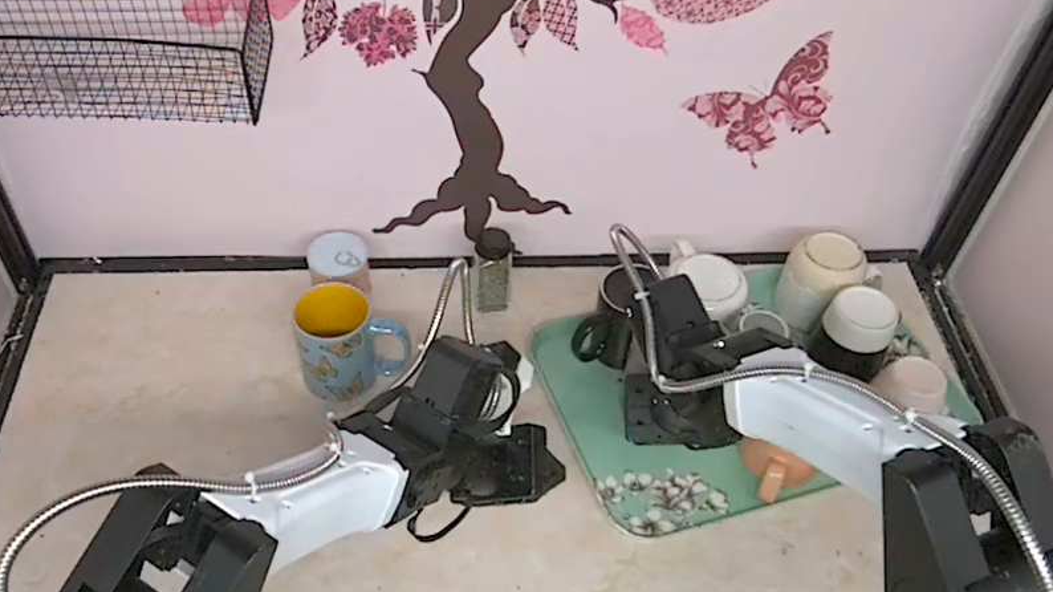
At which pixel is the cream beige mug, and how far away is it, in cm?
(820, 263), 110.6 cm
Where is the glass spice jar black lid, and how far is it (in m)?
(494, 247), 1.129 m
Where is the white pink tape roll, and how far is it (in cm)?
(336, 256), 115.9 cm
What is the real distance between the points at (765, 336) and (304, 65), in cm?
59.7
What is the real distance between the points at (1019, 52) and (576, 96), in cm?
49.3
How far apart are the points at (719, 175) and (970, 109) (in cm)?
29.8
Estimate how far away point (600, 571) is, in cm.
96.6
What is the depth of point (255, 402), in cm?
109.3
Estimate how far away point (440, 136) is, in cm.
113.7
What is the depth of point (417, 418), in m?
0.767
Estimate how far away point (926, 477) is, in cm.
53.7
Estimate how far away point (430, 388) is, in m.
0.765
